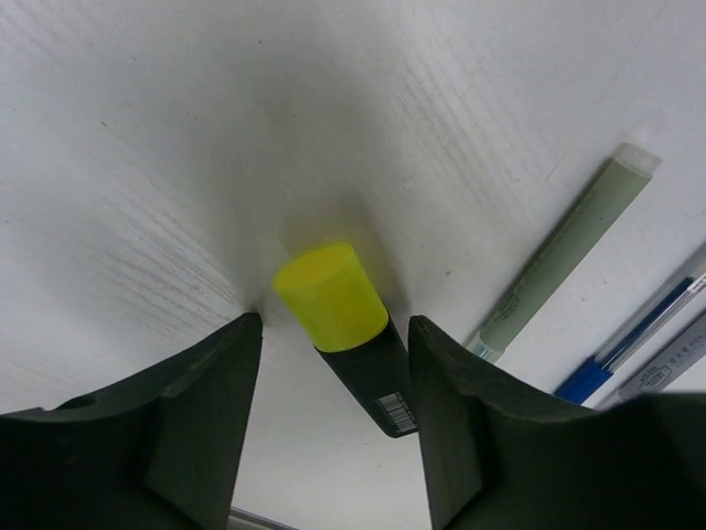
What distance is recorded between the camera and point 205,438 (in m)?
0.094

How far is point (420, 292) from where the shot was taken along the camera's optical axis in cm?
14.7

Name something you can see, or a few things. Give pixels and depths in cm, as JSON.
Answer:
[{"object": "yellow cap", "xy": [332, 299], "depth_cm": 12.3}, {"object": "pale grey-green pen", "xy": [563, 260], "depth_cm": 13.7}]

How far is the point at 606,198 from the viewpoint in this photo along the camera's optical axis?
4.94 inches

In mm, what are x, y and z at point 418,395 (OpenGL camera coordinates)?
(20, -35, -123)

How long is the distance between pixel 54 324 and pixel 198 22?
0.337ft

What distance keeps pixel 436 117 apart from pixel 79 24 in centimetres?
8.1

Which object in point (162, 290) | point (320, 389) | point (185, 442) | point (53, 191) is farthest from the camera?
point (320, 389)

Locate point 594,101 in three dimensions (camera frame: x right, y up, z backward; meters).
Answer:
(0.064, 0.045, -0.112)

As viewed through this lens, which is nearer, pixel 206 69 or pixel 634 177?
pixel 206 69

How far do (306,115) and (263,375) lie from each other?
0.101 meters

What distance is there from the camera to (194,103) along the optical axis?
9.9cm

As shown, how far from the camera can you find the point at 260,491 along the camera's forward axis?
0.737 ft

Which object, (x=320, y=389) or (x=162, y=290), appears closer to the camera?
(x=162, y=290)

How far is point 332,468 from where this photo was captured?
218mm

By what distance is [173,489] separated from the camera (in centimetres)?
7.8

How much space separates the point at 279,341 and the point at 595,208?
0.362 feet

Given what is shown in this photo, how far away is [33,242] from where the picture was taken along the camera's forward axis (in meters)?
0.116
